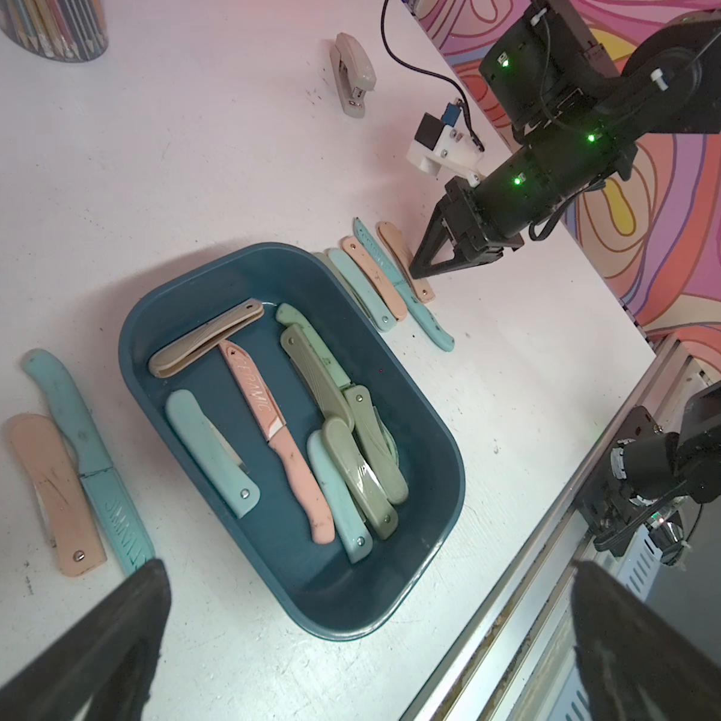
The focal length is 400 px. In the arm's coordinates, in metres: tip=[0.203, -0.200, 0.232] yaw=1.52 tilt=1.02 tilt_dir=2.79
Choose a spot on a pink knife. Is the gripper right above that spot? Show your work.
Pink knife: at (286, 454)
Where the gripper would land: (224, 580)
Error right in the picture ≈ 0.031 m
Error up in the picture ≈ 0.078 m
Picture right, in the arm's axes = (cos(yaw), sin(yaw)) = (cos(1.52), sin(1.52)) = (0.051, 0.999)
Picture up, in the arm's axes = (-sin(yaw), cos(yaw)) = (-0.999, 0.051)
Move = error right · picture right + error up · picture up = 0.031 · (0.051, 0.999) + 0.078 · (-0.999, 0.051) = (-0.076, 0.035) m
New position = tip + move = (0.203, -0.200) + (-0.076, 0.035) = (0.127, -0.165) m
Distance to move = √((-0.076)² + 0.035²) = 0.084 m
Lined up (within 0.02 m)? 0.084 ≥ 0.02, so no
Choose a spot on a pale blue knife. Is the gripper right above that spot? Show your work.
Pale blue knife: at (211, 451)
Where the gripper would land: (224, 580)
Error right in the picture ≈ -0.023 m
Error up in the picture ≈ 0.074 m
Picture right, in the arm's axes = (cos(yaw), sin(yaw)) = (cos(1.52), sin(1.52)) = (0.051, 0.999)
Picture up, in the arm's axes = (-sin(yaw), cos(yaw)) = (-0.999, 0.051)
Move = error right · picture right + error up · picture up = -0.023 · (0.051, 0.999) + 0.074 · (-0.999, 0.051) = (-0.075, -0.019) m
New position = tip + move = (0.203, -0.200) + (-0.075, -0.019) = (0.128, -0.219) m
Distance to move = √((-0.075)² + (-0.019)²) = 0.077 m
Lined up (within 0.02 m)? 0.077 ≥ 0.02, so no
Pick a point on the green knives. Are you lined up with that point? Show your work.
Green knives: at (348, 436)
Where the gripper would land: (224, 580)
Error right in the picture ≈ 0.076 m
Error up in the picture ≈ 0.094 m
Picture right, in the arm's axes = (cos(yaw), sin(yaw)) = (cos(1.52), sin(1.52)) = (0.051, 0.999)
Picture up, in the arm's axes = (-sin(yaw), cos(yaw)) = (-0.999, 0.051)
Move = error right · picture right + error up · picture up = 0.076 · (0.051, 0.999) + 0.094 · (-0.999, 0.051) = (-0.090, 0.081) m
New position = tip + move = (0.203, -0.200) + (-0.090, 0.081) = (0.113, -0.119) m
Distance to move = √((-0.090)² + 0.081²) = 0.121 m
Lined up (within 0.02 m)? 0.121 ≥ 0.02, so no
